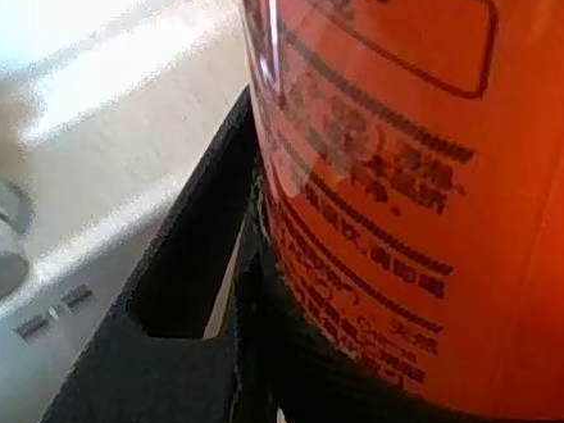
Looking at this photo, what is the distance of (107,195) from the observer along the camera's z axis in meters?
0.548

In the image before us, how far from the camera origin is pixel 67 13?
1.655ft

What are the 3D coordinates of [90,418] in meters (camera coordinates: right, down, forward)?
(-0.016, 0.018, 0.077)

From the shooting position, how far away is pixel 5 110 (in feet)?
1.708

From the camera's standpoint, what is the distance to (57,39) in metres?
0.512

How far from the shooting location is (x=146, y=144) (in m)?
0.566

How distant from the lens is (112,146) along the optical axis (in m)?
0.567

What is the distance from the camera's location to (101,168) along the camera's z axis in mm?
555

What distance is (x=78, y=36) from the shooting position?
519 mm

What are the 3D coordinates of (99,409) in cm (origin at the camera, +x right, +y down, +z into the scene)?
(-1.5, 1.7, 7.8)

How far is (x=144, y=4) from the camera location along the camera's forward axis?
1.745 ft
